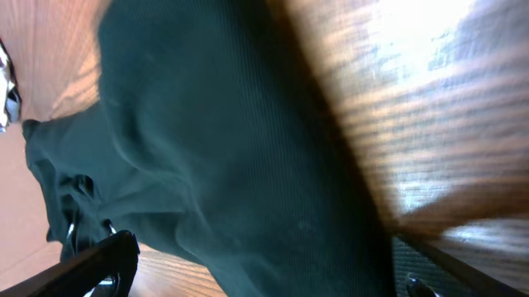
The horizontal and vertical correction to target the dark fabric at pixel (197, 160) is 2.9 cm left and 1.6 cm up.
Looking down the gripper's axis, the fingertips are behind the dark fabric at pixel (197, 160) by 3.5 cm.
